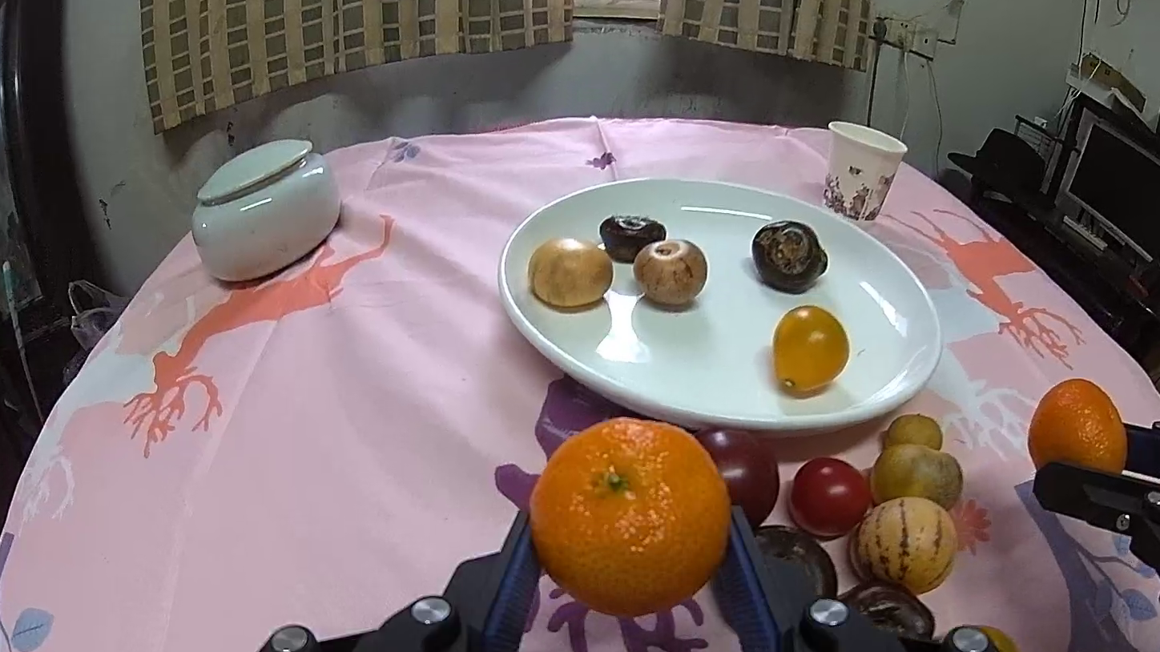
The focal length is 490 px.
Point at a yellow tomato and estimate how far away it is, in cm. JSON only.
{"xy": [811, 349], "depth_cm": 21.2}
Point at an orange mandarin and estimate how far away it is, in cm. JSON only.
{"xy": [630, 517], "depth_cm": 9.3}
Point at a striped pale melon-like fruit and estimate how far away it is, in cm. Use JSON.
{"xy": [906, 545], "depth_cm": 14.4}
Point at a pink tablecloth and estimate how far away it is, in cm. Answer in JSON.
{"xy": [307, 444], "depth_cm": 19.6}
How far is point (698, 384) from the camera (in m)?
0.233
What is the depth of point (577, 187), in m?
0.393
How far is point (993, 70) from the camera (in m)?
0.884
